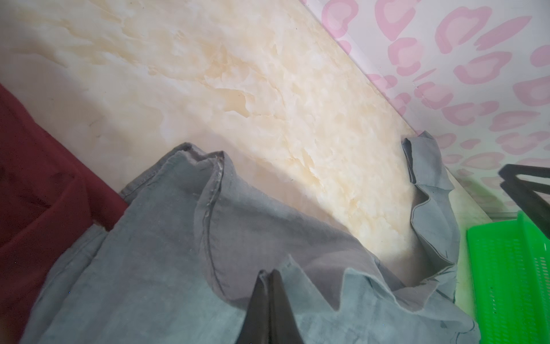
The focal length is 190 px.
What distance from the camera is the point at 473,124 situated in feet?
1.35

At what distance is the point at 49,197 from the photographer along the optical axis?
0.11 metres

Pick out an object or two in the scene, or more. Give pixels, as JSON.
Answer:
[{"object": "bright green plastic basket", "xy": [512, 283]}]

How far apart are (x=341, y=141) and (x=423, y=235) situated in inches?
9.56

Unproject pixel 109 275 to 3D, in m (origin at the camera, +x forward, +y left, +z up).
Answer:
(0.122, 0.100, -0.061)

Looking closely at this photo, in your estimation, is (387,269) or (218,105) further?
(387,269)

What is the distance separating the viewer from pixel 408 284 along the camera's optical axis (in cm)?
31.8

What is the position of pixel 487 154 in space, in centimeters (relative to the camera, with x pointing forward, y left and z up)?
(45.9, -52.6, 4.0)

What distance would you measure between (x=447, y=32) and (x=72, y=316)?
0.53m

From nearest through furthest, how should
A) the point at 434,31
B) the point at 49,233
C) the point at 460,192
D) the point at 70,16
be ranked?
the point at 49,233, the point at 70,16, the point at 434,31, the point at 460,192

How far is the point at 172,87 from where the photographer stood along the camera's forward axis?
0.18 metres

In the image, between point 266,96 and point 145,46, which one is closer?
point 145,46

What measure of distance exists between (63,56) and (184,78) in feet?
0.28

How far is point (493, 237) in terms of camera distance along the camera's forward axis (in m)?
0.43

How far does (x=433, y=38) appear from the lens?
32.0 centimetres

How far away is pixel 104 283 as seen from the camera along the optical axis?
0.392ft

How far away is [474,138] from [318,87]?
1.392 ft

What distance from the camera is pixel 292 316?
0.07 metres
